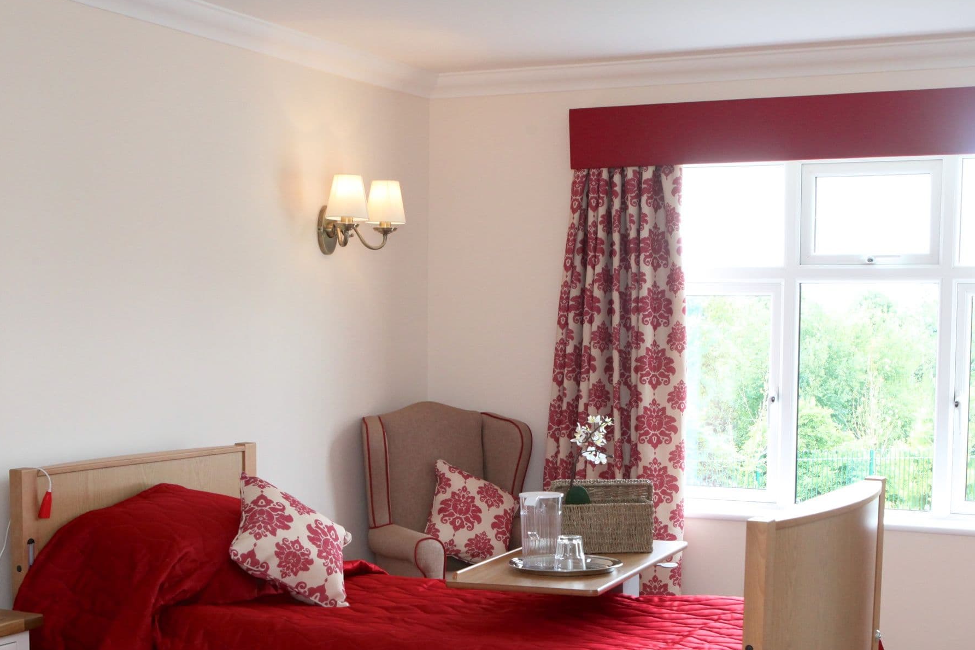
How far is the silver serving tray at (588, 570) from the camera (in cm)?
305.7
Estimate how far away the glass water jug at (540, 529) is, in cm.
312.5
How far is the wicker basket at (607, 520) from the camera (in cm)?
334.4
